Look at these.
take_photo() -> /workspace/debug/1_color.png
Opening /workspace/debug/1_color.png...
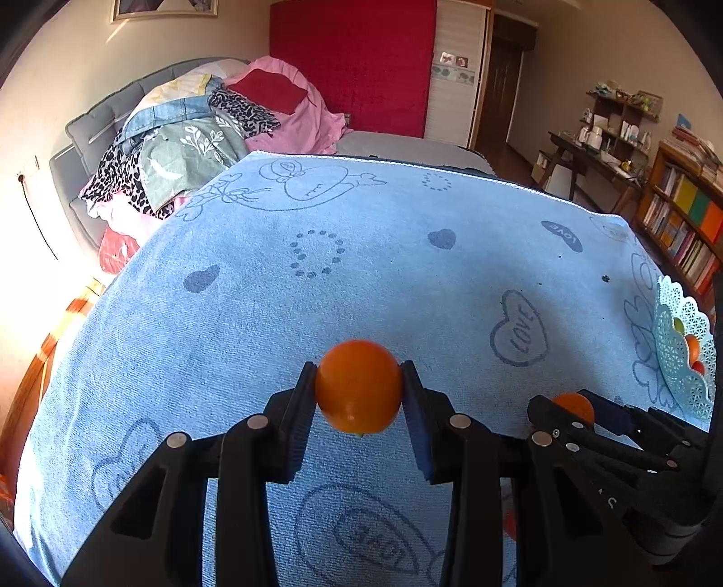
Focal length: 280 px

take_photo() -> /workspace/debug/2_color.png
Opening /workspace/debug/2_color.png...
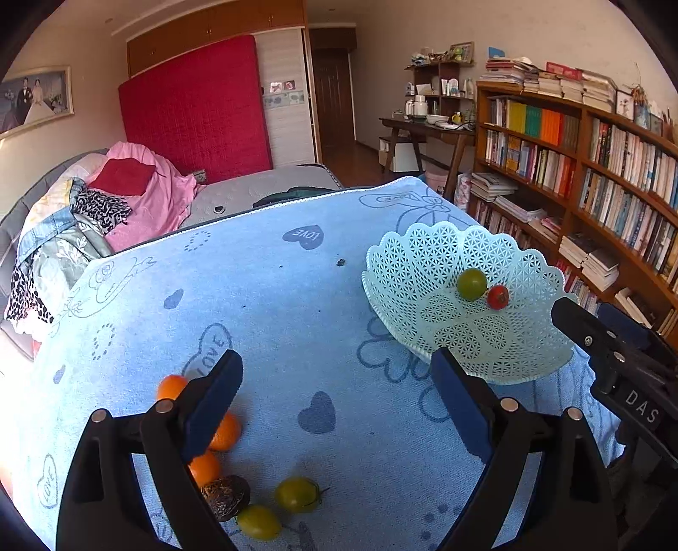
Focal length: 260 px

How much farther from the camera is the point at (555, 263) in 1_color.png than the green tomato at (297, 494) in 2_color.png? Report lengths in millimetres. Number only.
145
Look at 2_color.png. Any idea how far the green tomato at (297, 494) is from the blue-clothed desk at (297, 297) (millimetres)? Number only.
209
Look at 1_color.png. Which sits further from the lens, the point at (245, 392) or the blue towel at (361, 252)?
blue towel at (361, 252)
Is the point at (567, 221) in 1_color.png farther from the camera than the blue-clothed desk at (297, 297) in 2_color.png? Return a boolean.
true
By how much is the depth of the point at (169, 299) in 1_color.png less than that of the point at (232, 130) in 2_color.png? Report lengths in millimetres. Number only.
2206
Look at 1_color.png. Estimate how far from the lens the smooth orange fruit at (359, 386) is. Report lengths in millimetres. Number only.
102
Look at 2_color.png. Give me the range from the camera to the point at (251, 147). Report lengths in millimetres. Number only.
2573
